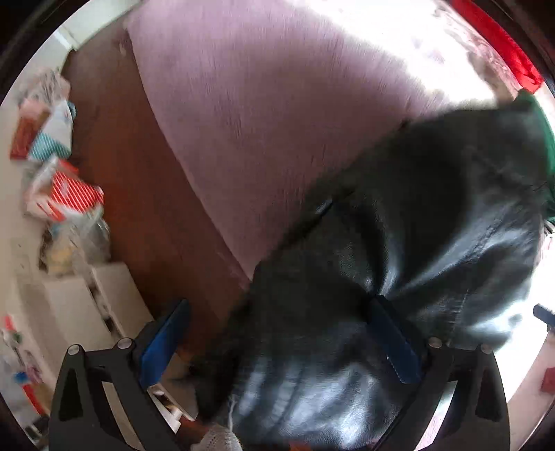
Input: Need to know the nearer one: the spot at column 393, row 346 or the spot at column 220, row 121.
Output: spot at column 393, row 346
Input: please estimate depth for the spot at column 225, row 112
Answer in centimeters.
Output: 14.8
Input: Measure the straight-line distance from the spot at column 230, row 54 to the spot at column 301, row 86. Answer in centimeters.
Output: 8.4
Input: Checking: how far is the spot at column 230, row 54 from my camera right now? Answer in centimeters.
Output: 14.9
